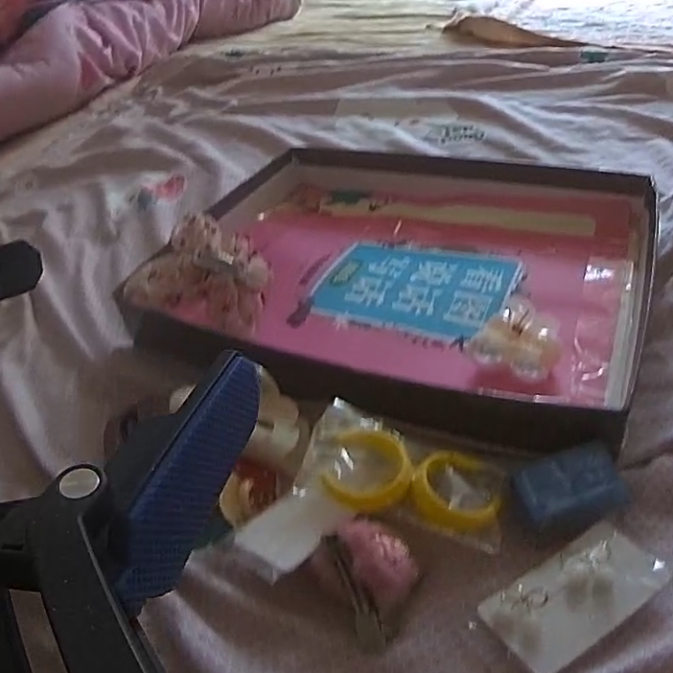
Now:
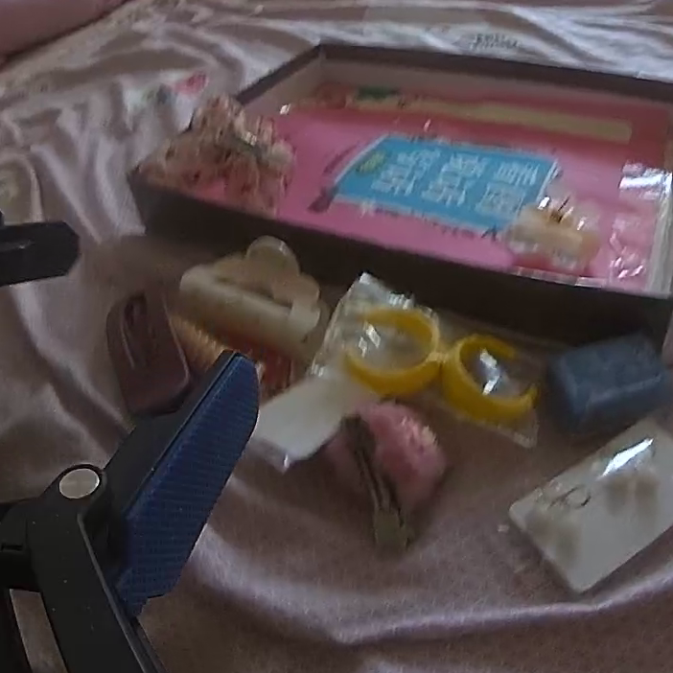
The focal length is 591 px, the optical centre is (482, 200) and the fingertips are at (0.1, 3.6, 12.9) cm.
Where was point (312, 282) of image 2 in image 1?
[290, 403]
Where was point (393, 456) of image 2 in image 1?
[369, 569]
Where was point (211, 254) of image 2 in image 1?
[197, 370]
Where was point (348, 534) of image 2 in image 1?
[334, 633]
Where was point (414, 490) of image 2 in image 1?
[390, 596]
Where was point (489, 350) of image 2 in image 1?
[454, 466]
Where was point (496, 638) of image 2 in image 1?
out of view
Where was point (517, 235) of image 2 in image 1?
[481, 347]
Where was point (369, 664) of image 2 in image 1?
out of view
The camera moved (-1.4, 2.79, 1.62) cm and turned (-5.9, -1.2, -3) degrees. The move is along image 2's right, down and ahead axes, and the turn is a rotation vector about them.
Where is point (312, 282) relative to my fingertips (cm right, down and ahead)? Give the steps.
Match in image 1: (290, 403)
Lens distortion: too large to triangulate
Estimated depth ≈ 25.1 cm
Right of the camera ≈ -7.5 cm
Down from the camera ≈ 3.6 cm
From the fingertips = (right, down, depth) - fingertips = (-7.5, 3.6, 25.1) - (0.1, 3.6, 12.9) = (-7.6, 0.0, 12.2) cm
Between the fingers? no
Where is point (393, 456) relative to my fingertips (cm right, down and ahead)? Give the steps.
Match in image 1: (369, 569)
Lens distortion: too large to triangulate
Estimated depth ≈ 17.2 cm
Right of the camera ≈ -2.8 cm
Down from the camera ≈ 8.1 cm
From the fingertips = (right, down, depth) - fingertips = (-2.8, 8.1, 17.2) - (0.1, 3.6, 12.9) = (-2.9, 4.5, 4.3) cm
Between the fingers? no
